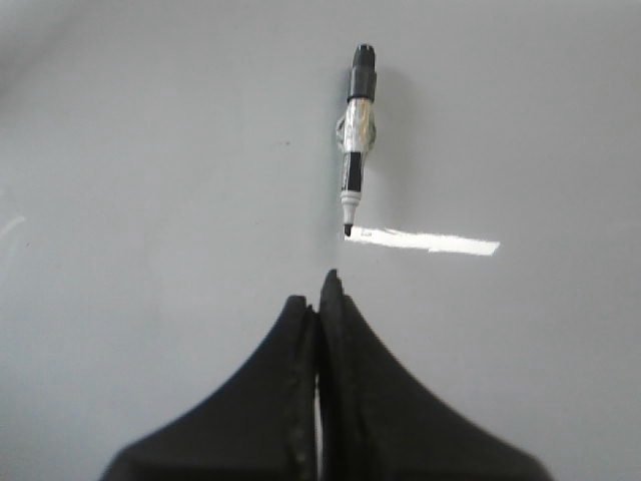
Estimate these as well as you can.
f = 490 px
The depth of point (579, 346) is 36 cm.
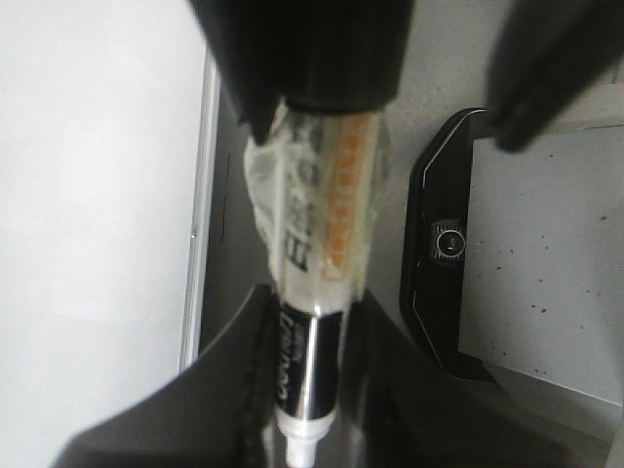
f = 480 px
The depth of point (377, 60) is 7 cm.
